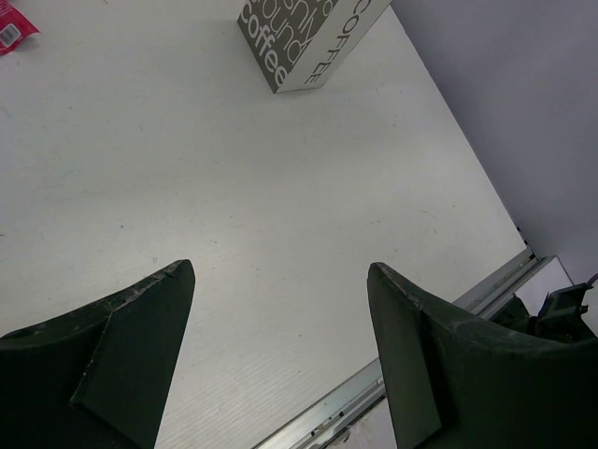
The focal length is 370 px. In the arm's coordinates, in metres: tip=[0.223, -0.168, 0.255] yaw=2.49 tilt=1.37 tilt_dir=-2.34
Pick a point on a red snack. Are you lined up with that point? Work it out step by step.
Red snack: at (15, 27)
Going straight down, the gripper lands at: (160, 345)
Gap right in the image ≈ -0.188 m
Gap up in the image ≈ 0.283 m
Image right, in the arm's axes = (cos(yaw), sin(yaw)) = (cos(2.49), sin(2.49)) = (-0.795, 0.606)
Image up, in the arm's axes = (-sin(yaw), cos(yaw)) = (-0.606, -0.795)
Move = gap right * image right + gap up * image up = -0.188 * (-0.795, 0.606) + 0.283 * (-0.606, -0.795) = (-0.022, -0.339) m
Goal = tip + move = (0.223, -0.168) + (-0.022, -0.339) = (0.201, -0.507) m
Distance to move = sqrt((-0.022)^2 + (-0.339)^2) = 0.340 m
Lined up (within 0.02 m)? 0.340 >= 0.02, so no
